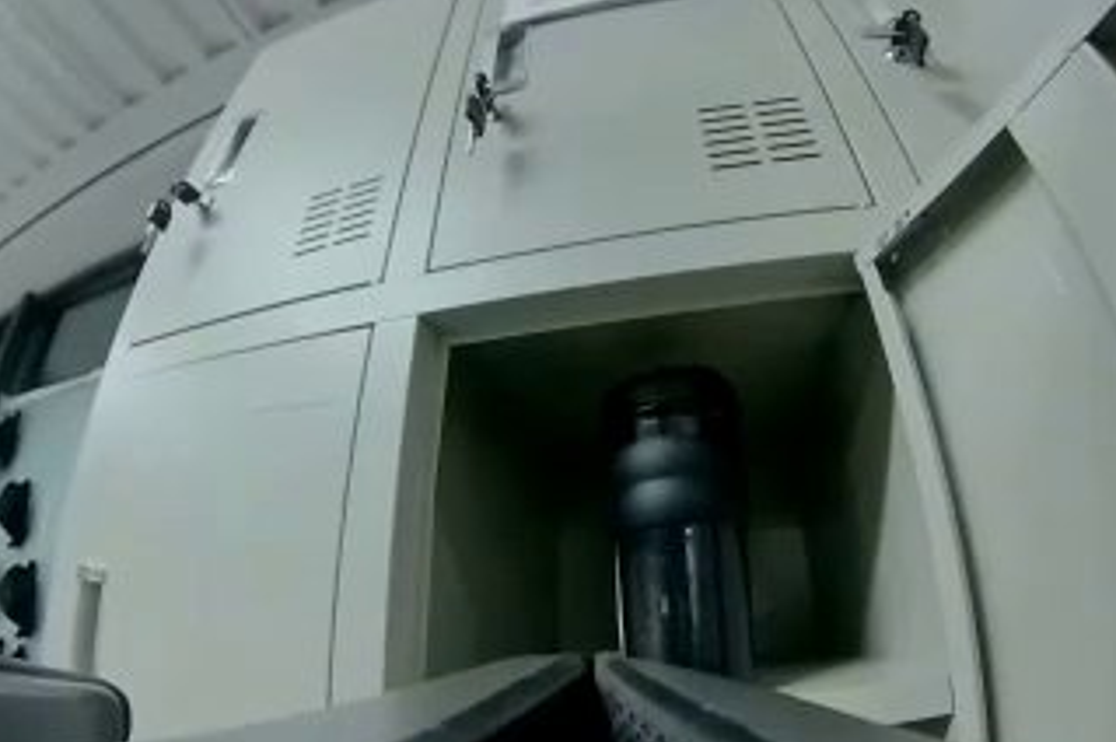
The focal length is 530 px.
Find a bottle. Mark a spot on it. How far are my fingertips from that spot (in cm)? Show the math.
Where the fingertips would meet: pixel (557, 639), depth ≈ 10.7 cm
Bottle: pixel (680, 523), depth ≈ 29.6 cm
Ahead = object depth - fingertip depth = 29.6 - 10.7 = 18.9 cm
Right of the fingertips ≈ 5.9 cm
Down from the fingertips ≈ 2.3 cm
Distance = sqrt(ahead^2 + right^2 + down^2) = sqrt(18.9^2 + 5.9^2 + 2.3^2) = 19.9 cm
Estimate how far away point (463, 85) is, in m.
0.40
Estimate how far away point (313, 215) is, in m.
0.37
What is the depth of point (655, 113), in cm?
33.2
